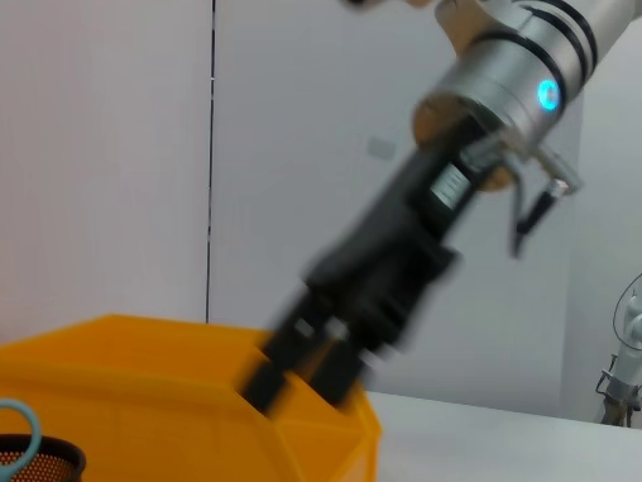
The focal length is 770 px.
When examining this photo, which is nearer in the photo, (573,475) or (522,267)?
(573,475)

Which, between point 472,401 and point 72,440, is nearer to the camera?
point 72,440

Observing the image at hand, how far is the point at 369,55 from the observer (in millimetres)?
828

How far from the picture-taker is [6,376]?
44.5 cm

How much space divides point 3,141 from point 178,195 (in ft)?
0.869

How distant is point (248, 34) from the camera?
86.3 centimetres

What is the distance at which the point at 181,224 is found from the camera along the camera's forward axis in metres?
0.835

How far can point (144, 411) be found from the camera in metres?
0.421

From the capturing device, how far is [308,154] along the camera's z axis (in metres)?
0.857

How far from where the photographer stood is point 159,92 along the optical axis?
0.775 meters

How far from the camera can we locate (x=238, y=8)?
0.864m

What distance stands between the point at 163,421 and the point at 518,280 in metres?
0.485

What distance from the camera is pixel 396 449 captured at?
2.126ft

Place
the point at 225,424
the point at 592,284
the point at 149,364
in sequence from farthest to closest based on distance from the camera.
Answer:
the point at 592,284, the point at 149,364, the point at 225,424

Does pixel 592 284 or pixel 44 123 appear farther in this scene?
pixel 592 284

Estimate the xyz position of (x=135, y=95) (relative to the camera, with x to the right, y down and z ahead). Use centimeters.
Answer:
(-17.3, -13.6, 73.2)

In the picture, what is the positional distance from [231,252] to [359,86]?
23.7 cm

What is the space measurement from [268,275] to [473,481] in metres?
0.375

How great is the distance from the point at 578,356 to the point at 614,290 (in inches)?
8.24

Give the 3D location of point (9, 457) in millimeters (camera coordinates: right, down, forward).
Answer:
(-147, 102, 365)

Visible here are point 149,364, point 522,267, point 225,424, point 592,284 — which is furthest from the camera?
point 592,284

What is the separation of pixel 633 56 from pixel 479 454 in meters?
1.723

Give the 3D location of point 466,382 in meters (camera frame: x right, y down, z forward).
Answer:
(0.157, 0.153, 0.824)
